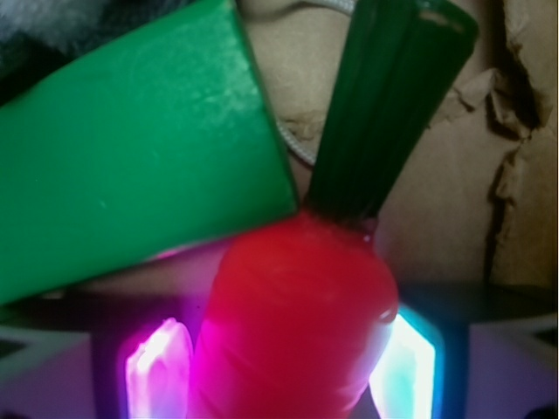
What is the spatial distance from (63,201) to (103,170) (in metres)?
0.011

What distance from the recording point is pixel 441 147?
67mm

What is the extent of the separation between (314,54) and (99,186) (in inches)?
2.13

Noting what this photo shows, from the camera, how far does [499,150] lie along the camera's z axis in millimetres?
66

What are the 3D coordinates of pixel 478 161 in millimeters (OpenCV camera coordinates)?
(51, -13, 67)

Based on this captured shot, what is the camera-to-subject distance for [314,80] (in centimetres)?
6.5

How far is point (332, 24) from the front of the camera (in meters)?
0.063

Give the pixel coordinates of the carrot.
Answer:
(292, 326)

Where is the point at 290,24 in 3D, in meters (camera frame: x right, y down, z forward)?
(0.006, -0.043, 0.064)

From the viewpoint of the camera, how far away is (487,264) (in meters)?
0.070

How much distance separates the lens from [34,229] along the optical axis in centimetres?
5.7

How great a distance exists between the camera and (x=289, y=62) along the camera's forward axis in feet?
0.212

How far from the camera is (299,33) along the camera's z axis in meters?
0.064
